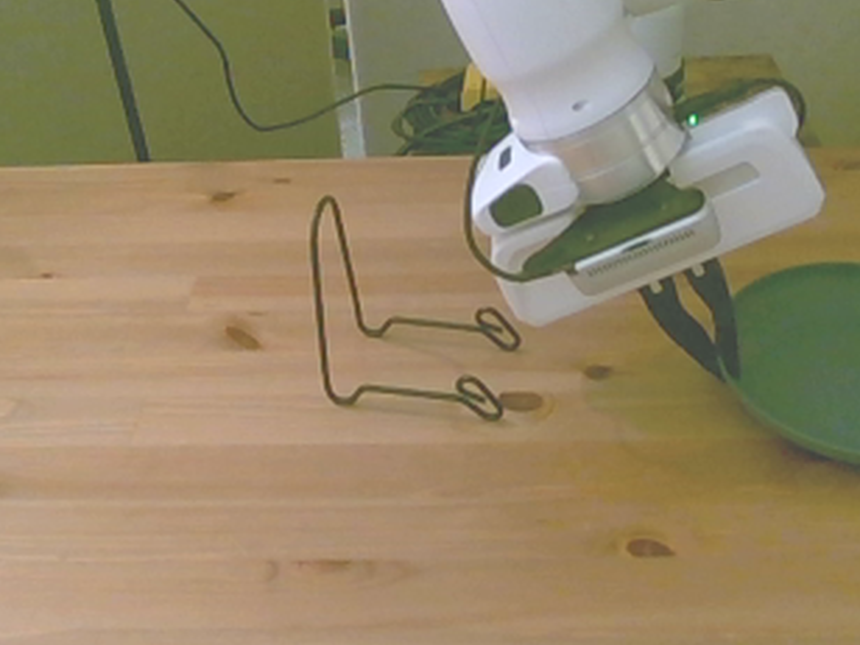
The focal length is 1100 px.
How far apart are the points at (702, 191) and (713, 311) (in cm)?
8.9
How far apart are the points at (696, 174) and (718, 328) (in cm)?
11.6
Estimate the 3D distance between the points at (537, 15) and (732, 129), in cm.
13.6
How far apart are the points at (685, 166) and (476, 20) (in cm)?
15.0
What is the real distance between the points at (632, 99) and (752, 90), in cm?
7.2
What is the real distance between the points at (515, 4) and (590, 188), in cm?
11.4
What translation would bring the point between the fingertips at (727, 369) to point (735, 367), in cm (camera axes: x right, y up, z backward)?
0.2, 0.4, 1.5
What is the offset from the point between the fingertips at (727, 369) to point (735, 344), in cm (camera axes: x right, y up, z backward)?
-0.1, 1.9, 2.5
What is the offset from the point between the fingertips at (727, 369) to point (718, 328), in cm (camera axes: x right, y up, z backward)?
-1.3, 3.0, 3.1
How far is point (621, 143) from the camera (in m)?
0.590
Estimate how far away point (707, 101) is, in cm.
61.4
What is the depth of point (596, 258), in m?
0.658
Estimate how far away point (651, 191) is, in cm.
62.0
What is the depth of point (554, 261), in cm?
66.2
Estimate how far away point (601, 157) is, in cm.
59.3
